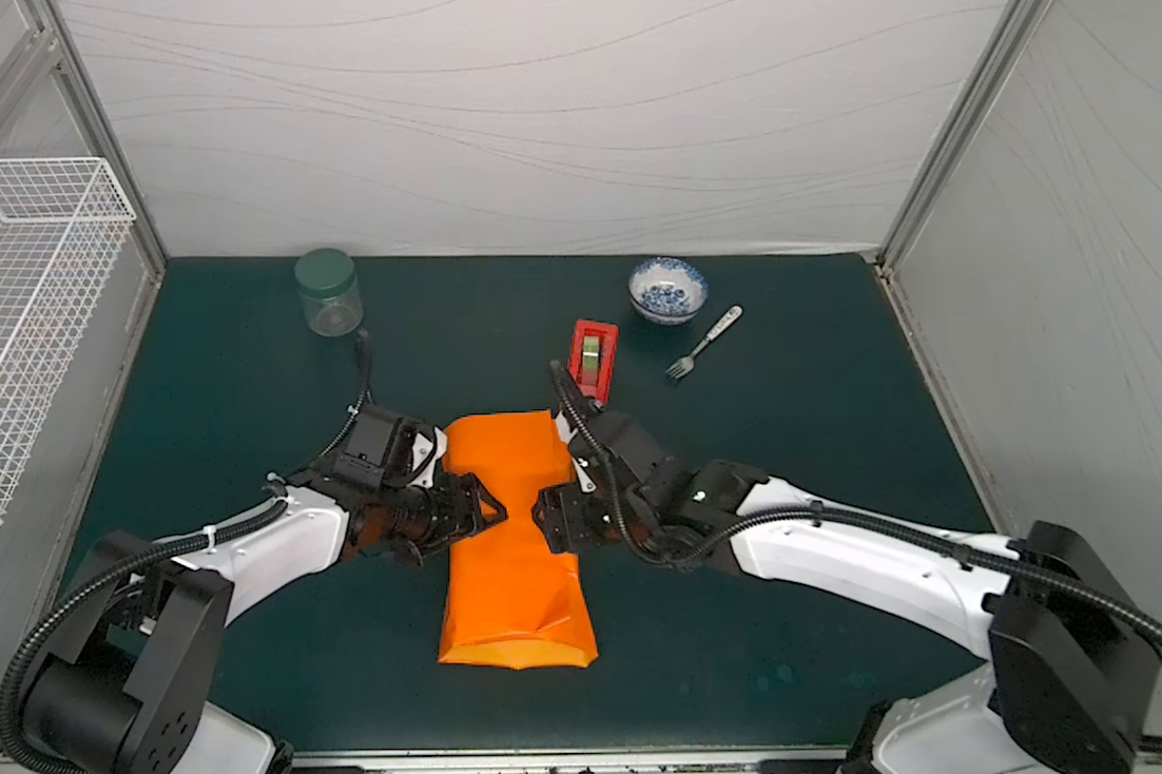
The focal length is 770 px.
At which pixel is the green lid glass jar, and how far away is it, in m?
(327, 283), 1.074 m
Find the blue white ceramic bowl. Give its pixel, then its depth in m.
(667, 290), 1.182 m
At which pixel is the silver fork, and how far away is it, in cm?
(683, 367), 111.5 cm
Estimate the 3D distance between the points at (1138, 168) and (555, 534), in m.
0.721
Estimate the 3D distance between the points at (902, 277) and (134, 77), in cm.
120.7
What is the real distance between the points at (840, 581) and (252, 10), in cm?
89.4
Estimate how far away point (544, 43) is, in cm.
99.7
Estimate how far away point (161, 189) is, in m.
1.170
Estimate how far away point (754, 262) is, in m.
1.301
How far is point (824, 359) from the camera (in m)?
1.140
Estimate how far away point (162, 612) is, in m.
0.491
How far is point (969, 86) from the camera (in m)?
1.042
